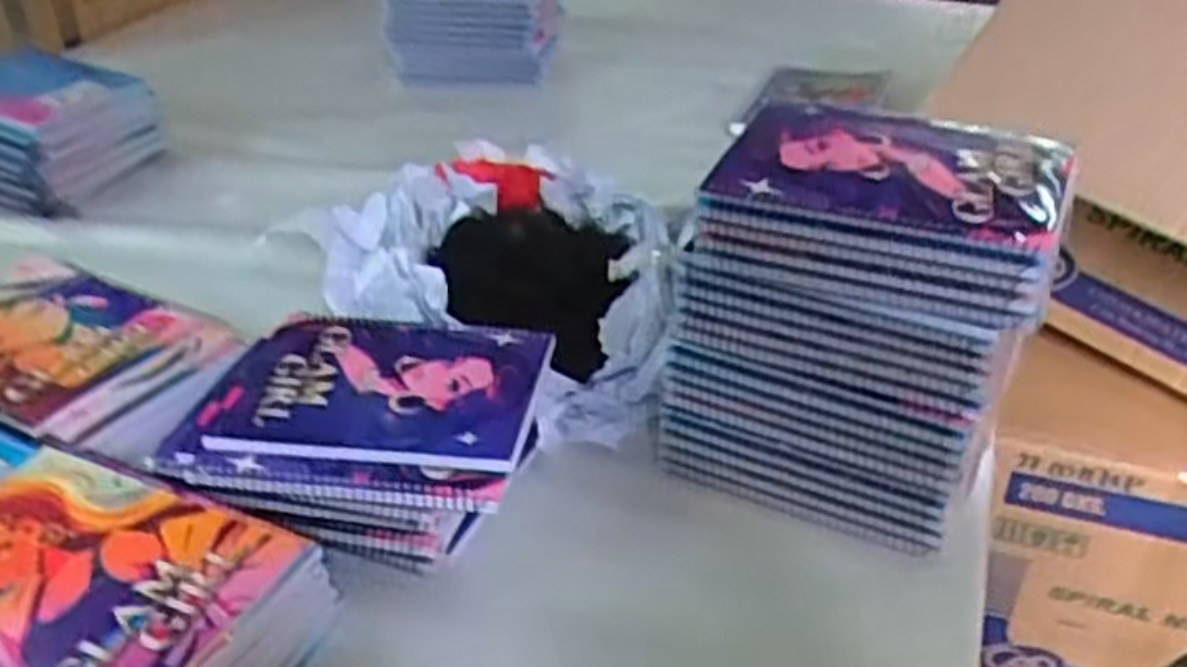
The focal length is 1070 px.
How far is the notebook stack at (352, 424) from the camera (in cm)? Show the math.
Edges: (204, 393), (528, 452)
True span ≈ 22.4 cm
Span in the image = √((528 - 204)² + (452 - 393)²) = 329 px
Depth = focal length · true span / span in the image = 1070 · 22.4 / 329 = 72.9 cm
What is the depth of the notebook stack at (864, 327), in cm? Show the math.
Edges: (904, 114), (808, 519)
True span ≈ 27.4 cm
Span in the image = √((904 - 808)² + (519 - 114)²) = 416 px
Depth = focal length · true span / span in the image = 1070 · 27.4 / 416 = 70.5 cm
